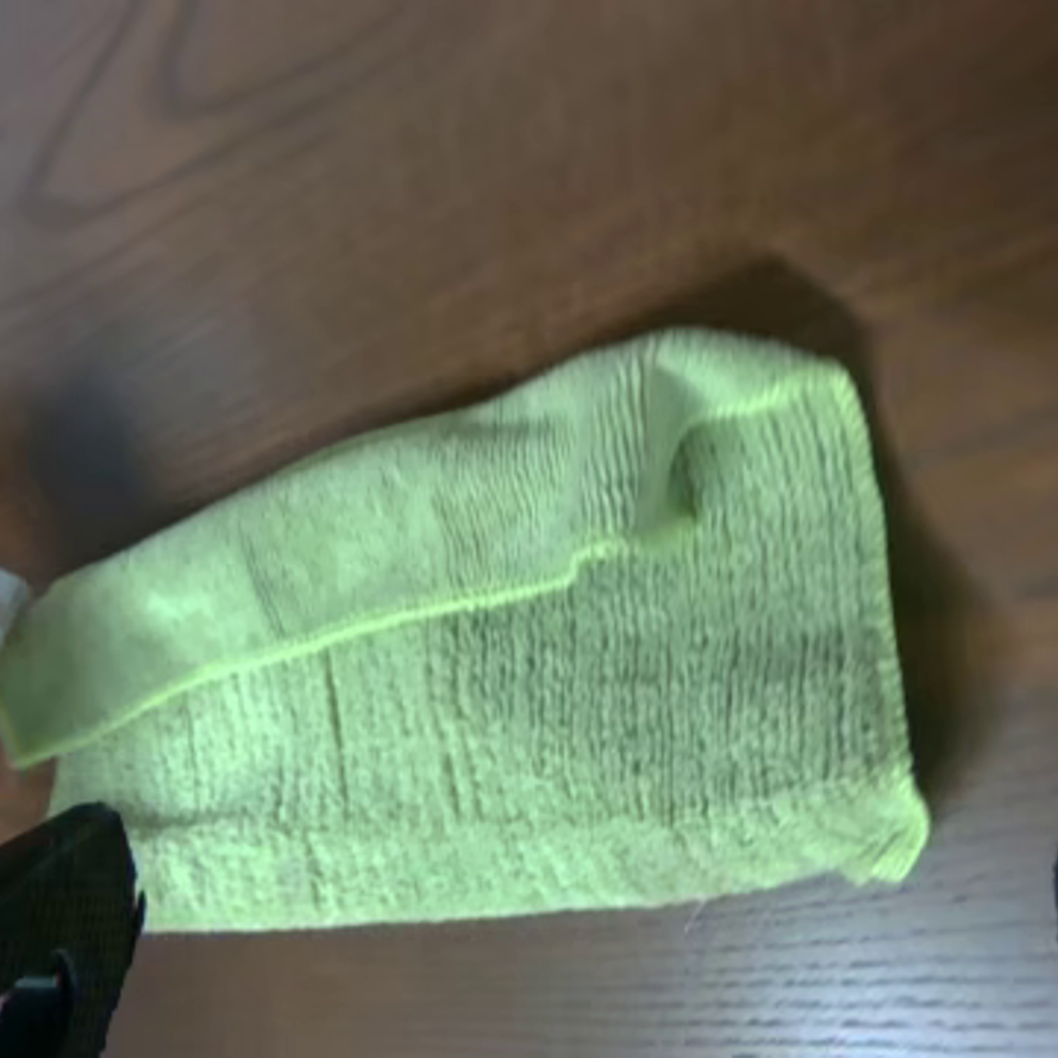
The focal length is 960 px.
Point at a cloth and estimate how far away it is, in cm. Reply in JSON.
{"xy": [483, 680], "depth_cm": 21.1}
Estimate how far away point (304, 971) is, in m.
0.277
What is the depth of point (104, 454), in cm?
33.8
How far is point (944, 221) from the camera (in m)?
0.181
